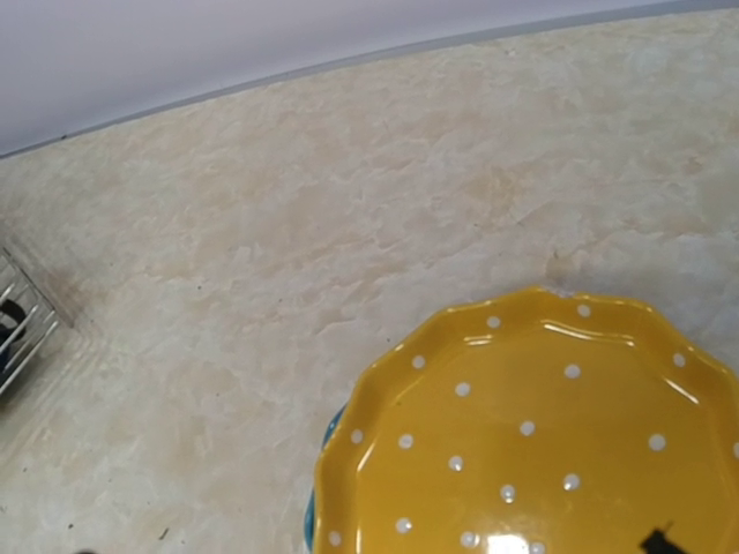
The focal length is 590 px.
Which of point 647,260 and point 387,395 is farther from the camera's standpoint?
point 647,260

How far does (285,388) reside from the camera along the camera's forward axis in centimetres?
34.4

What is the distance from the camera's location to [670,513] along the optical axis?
0.693 feet

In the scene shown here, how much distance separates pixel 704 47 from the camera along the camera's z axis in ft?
1.269

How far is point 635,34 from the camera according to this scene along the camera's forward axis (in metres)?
0.419

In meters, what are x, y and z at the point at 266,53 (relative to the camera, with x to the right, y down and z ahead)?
(-0.095, -0.219, 0.551)

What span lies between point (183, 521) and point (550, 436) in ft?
0.688

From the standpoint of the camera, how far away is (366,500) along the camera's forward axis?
0.268m

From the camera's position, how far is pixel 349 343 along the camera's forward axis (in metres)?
0.347

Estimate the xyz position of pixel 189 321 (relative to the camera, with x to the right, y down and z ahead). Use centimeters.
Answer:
(-12.1, 3.0, 40.1)

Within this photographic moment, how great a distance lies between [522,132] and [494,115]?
0.094 feet

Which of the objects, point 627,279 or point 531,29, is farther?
point 531,29

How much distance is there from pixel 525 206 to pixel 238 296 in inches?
7.86

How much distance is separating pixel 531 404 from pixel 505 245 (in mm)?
118

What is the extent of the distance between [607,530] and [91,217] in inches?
19.19

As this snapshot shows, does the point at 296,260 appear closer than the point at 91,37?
Yes

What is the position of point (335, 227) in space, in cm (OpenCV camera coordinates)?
(-1.9, -3.4, 40.4)

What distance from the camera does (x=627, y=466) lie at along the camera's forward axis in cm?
22.8

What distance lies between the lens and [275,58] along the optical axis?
555mm

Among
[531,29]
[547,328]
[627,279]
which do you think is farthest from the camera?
[531,29]

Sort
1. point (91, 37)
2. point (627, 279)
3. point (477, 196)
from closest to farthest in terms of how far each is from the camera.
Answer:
point (627, 279) < point (477, 196) < point (91, 37)

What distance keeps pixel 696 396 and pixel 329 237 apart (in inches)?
9.89

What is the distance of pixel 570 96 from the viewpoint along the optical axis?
401 mm
